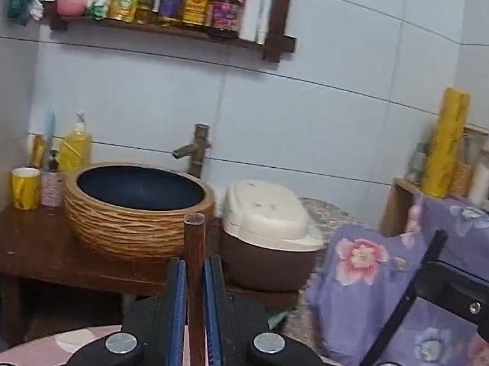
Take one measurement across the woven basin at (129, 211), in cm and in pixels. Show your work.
Actual size: about 34.2 cm
Edge pixels: (66, 211), (213, 211)
Size in pixels = 213 - 66 = 147 px
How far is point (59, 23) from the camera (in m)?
1.067
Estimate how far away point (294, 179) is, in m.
1.280
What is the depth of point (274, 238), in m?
0.781
